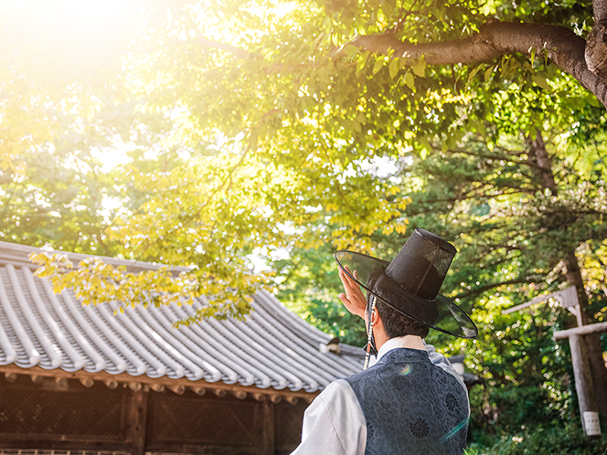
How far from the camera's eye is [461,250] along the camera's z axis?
12709 millimetres

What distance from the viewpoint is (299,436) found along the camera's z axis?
8080 mm

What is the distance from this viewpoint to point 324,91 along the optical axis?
5317 millimetres

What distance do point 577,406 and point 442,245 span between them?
41.2 feet

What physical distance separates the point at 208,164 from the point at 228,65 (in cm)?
146

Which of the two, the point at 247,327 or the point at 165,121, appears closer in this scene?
the point at 247,327

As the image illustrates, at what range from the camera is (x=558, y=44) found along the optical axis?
3699 millimetres

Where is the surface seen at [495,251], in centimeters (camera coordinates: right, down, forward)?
(451, 57, 1365)

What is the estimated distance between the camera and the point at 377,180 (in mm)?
7077

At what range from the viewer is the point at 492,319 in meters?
16.2

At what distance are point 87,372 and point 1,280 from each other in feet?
10.2

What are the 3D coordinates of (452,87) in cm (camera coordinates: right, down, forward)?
(148, -139, 570)

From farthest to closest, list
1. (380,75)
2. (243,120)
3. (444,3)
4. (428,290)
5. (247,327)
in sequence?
(247,327) → (243,120) → (380,75) → (444,3) → (428,290)

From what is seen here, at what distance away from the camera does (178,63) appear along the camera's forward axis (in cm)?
608

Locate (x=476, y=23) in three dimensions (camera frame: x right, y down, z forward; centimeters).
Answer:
(131, -155, 438)

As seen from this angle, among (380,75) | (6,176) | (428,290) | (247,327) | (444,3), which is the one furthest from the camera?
(6,176)

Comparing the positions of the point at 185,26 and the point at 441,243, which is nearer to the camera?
the point at 441,243

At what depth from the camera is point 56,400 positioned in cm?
635

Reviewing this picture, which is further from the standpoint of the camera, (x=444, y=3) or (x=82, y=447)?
(x=82, y=447)

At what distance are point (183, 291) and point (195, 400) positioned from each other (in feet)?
5.02

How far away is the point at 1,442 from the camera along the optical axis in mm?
5906

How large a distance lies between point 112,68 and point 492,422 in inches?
552

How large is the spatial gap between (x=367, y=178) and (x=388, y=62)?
1.98m
